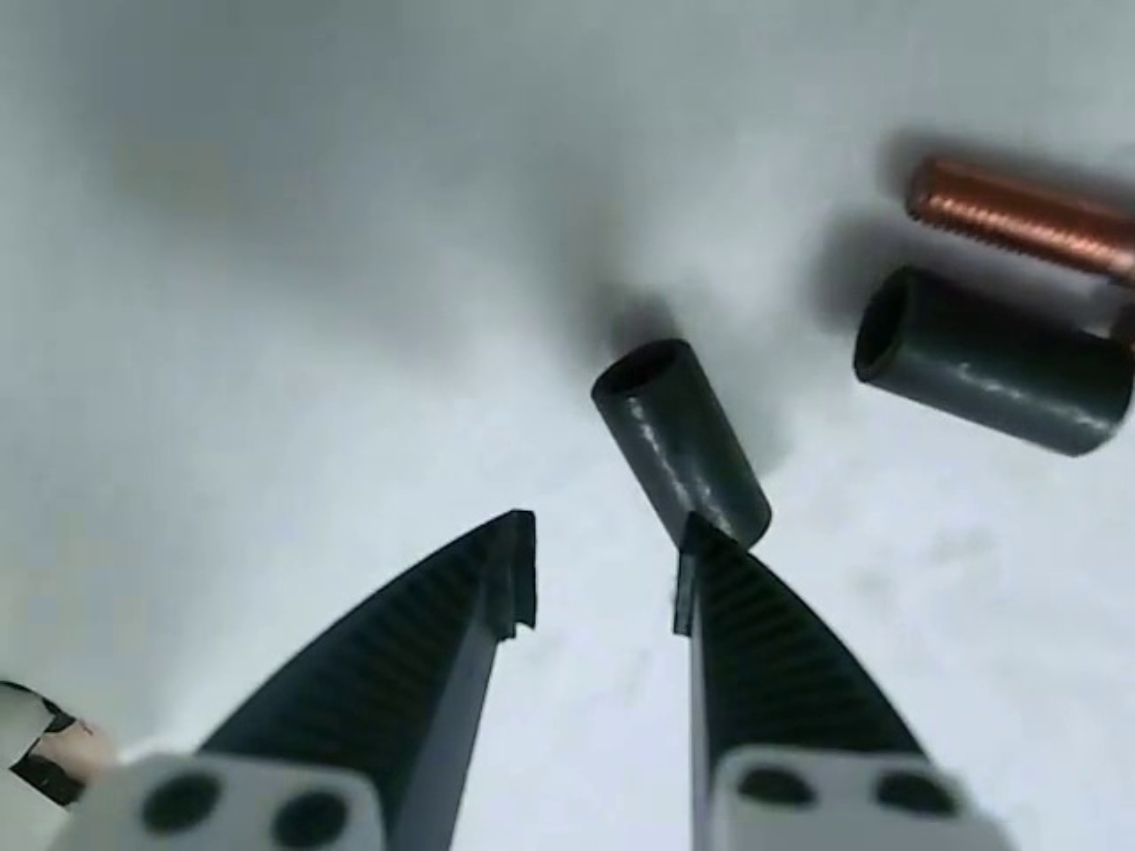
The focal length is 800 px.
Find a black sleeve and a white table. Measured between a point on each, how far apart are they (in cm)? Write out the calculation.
Black sleeve: at (683, 445), depth ≈ 12.5 cm
White table: at (268, 266), depth ≈ 13.7 cm
Difference in the image plane ≈ 7.6 cm
Depth difference = 13.7 - 12.5 = 1.2 cm
Distance = √(difference in the image plane² + depth difference²) = √(7.6² + 1.2²) = 7.7 cm
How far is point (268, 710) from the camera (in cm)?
8.7
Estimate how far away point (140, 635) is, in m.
0.183
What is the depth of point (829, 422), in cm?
13.8
